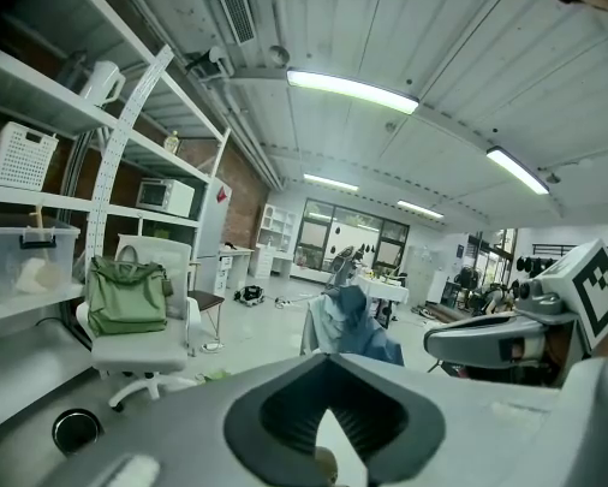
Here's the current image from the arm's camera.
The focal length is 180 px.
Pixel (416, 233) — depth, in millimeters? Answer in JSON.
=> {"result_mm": 4340}
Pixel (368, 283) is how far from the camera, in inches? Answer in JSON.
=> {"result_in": 96.7}
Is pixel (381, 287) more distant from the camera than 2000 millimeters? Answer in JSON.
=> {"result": true}
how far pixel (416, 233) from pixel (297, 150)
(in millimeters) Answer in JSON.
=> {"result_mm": 3596}
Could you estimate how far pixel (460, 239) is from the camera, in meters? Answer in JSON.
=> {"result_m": 4.201}
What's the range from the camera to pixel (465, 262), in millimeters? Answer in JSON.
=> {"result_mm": 4148}
